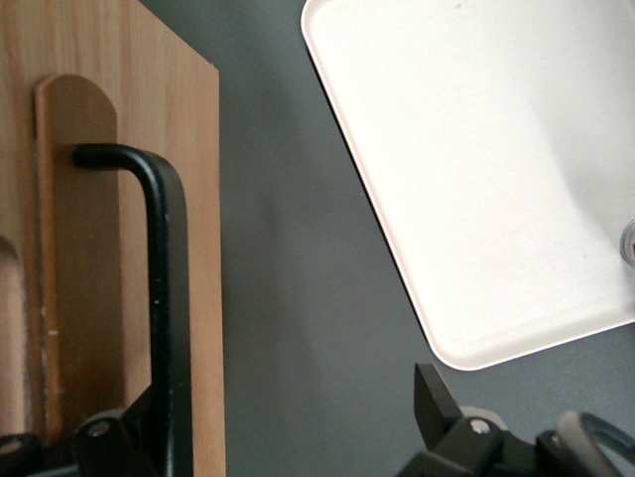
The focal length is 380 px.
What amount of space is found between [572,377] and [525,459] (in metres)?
0.323

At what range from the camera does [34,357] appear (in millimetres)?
108

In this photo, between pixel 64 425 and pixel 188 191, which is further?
pixel 188 191

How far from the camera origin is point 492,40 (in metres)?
0.341

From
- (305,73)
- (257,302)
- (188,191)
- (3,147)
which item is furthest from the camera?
(257,302)

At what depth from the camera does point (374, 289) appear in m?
0.376

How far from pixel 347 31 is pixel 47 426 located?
1.222 ft

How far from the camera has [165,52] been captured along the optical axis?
180 mm

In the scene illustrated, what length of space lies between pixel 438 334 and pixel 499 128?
0.199 meters

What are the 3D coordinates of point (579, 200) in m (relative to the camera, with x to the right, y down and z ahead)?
(0.229, -0.034, 0.336)

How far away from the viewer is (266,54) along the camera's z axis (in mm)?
380

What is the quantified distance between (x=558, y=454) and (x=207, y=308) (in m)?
0.163

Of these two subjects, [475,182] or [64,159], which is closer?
[64,159]

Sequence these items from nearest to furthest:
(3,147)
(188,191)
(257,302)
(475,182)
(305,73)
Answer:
(3,147) < (188,191) < (475,182) < (305,73) < (257,302)

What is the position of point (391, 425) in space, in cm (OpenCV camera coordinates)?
(7.0, 18.8, 38.3)

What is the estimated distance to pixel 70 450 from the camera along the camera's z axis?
0.313ft

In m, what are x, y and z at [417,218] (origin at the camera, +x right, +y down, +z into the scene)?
(0.090, -0.020, 0.363)

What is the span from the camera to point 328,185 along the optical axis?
1.239ft

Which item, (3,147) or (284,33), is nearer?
(3,147)

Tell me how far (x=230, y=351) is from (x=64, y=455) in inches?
12.74

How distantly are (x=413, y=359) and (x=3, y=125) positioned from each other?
35.6 centimetres

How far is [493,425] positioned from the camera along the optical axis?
0.315ft

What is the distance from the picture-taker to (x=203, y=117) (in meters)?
0.213
